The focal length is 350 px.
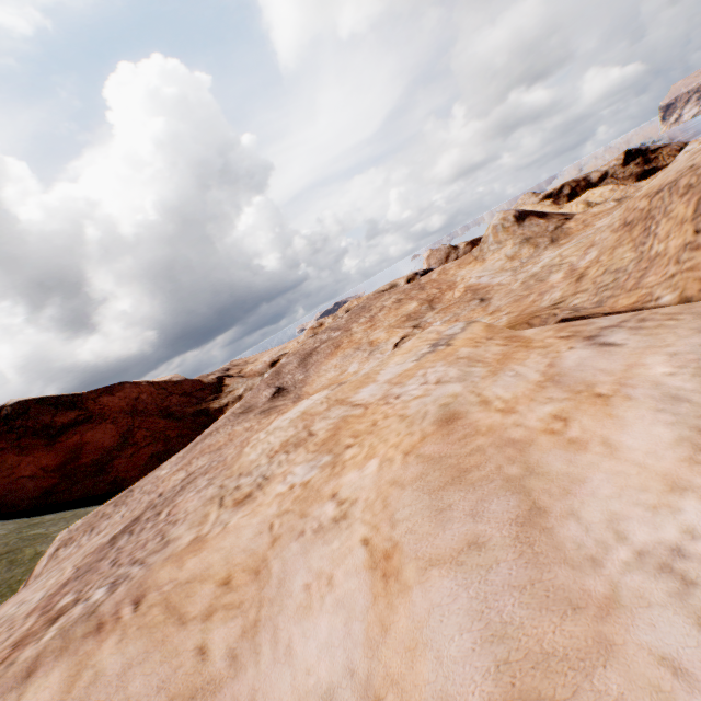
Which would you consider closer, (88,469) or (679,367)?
(679,367)

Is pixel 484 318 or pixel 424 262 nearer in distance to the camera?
pixel 484 318

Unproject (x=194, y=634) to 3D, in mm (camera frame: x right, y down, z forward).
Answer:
(-1556, 2834, 3494)

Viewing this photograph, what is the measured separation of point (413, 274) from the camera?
90.1 feet

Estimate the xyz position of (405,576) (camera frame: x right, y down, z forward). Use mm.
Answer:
(462, 1889, 2928)

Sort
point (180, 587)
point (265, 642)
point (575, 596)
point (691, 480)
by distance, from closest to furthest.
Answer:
point (575, 596) → point (691, 480) → point (265, 642) → point (180, 587)

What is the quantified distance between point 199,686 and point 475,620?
95.4 inches

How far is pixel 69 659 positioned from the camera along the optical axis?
148 inches

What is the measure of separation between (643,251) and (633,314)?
3.20m

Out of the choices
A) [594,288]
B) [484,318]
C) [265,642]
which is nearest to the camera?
[265,642]

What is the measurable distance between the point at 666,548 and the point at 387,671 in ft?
6.67

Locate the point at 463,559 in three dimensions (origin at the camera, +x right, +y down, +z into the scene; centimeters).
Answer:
(92, 170, 286)

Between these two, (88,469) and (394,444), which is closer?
(394,444)

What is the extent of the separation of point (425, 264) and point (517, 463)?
63.0 meters

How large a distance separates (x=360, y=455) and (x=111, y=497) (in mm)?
20795

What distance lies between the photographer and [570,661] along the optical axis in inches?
79.7

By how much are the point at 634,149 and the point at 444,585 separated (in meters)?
72.9

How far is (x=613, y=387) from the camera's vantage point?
3.85 metres

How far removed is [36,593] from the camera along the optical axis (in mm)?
5785

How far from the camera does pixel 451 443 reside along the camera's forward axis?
14.3 feet

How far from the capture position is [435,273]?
26.3 m

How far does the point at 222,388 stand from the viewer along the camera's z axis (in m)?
35.9

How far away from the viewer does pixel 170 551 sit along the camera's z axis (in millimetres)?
5133
